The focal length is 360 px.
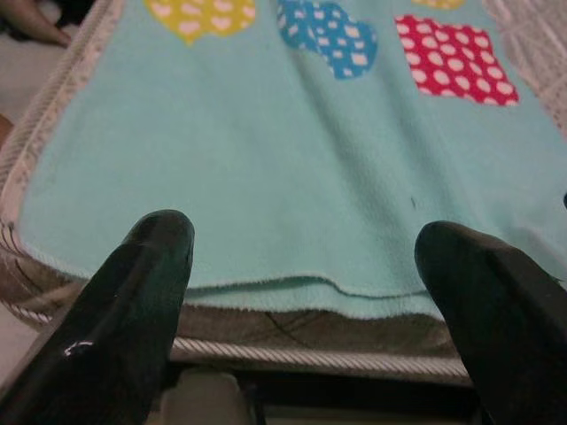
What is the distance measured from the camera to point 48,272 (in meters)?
0.211

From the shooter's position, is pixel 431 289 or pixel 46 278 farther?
pixel 46 278

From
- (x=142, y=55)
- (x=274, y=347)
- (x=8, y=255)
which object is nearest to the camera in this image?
(x=8, y=255)

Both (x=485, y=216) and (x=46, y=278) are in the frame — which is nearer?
(x=46, y=278)

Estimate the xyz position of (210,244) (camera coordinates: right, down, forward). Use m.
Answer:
(-0.048, 0.020, 0.226)

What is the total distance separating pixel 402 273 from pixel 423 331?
0.172 ft

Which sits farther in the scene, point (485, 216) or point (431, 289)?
point (485, 216)

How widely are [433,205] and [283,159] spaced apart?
0.124 meters

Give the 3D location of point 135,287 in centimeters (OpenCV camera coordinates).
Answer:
(-2.7, 1.3, 6.4)

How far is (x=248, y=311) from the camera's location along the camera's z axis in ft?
0.749

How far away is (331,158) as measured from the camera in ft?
0.944

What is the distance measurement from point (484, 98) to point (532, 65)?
0.476ft

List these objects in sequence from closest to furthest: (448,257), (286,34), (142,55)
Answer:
(448,257) → (142,55) → (286,34)

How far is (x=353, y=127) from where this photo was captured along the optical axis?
312 mm

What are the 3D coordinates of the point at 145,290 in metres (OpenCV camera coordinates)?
(-0.026, 0.015, 0.066)

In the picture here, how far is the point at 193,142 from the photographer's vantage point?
0.268m

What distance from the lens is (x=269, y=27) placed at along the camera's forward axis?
0.368m

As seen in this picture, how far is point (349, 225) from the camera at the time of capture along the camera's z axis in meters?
0.256

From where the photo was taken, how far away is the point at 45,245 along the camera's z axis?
20.7 cm

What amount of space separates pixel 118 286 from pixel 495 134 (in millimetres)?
391

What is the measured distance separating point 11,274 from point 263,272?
15.6 centimetres

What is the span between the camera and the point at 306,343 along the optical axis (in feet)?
0.857

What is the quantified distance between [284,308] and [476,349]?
154mm
